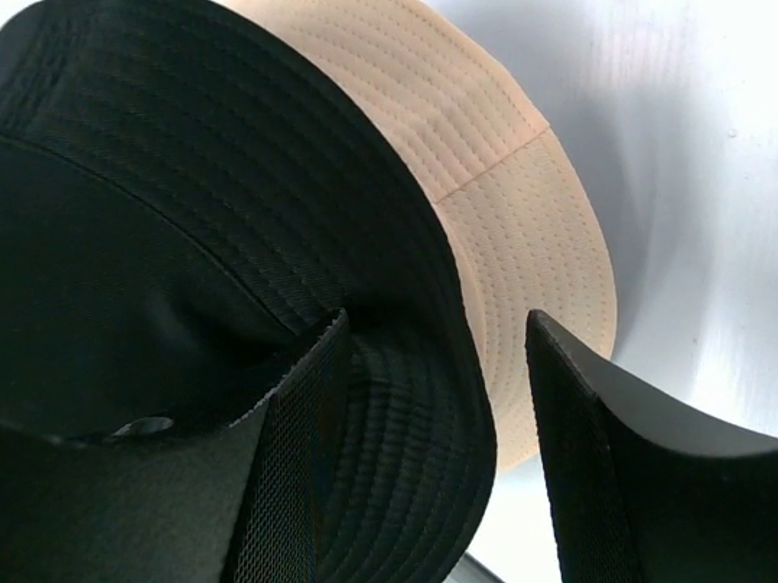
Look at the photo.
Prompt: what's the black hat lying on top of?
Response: It's lying partly on top of a tan hat.

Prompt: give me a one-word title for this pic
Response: Hats

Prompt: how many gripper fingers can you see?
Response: two fingers

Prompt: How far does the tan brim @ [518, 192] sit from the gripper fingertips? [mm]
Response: 68 millimetres.

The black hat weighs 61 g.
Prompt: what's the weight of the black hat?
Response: The black hat weighs 61 g.

